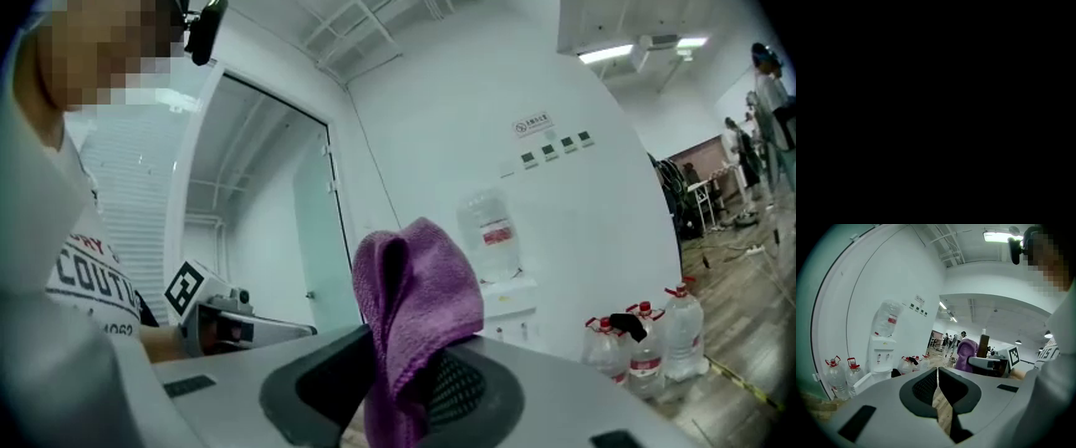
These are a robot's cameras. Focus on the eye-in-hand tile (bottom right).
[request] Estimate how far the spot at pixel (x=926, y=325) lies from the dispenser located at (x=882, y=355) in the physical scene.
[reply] Measured point to point, the dispenser located at (x=882, y=355) and the spot at pixel (x=926, y=325) are 108.5 cm apart.
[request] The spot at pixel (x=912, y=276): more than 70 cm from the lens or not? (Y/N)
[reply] Y
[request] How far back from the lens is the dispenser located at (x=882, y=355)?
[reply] Measured from the camera, the dispenser located at (x=882, y=355) is 65.2 cm away.
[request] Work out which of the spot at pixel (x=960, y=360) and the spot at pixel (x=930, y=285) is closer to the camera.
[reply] Of the spot at pixel (x=960, y=360) and the spot at pixel (x=930, y=285), the lower depth value goes to the spot at pixel (x=960, y=360).
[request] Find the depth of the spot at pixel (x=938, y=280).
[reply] From the viewpoint of this photo, the spot at pixel (x=938, y=280) is 144.2 cm away.
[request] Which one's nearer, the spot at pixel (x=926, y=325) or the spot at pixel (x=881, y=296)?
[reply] In this photo, of the spot at pixel (x=926, y=325) and the spot at pixel (x=881, y=296), the one closer to the camera is the spot at pixel (x=881, y=296).
